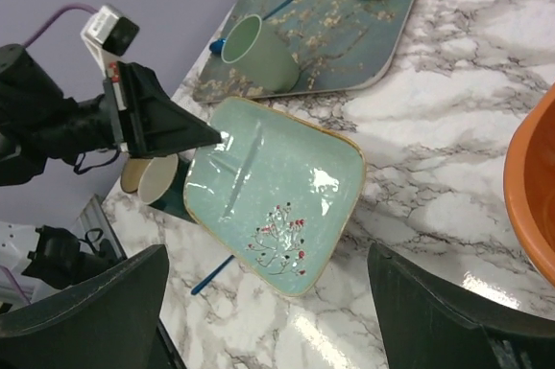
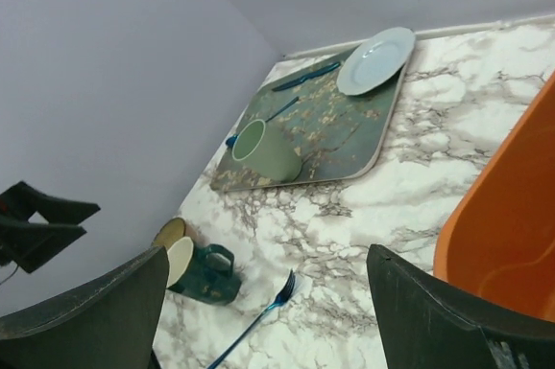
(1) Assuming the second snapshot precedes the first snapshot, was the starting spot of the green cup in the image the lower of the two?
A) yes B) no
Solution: A) yes
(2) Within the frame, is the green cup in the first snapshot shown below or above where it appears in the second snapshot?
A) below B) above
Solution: B) above
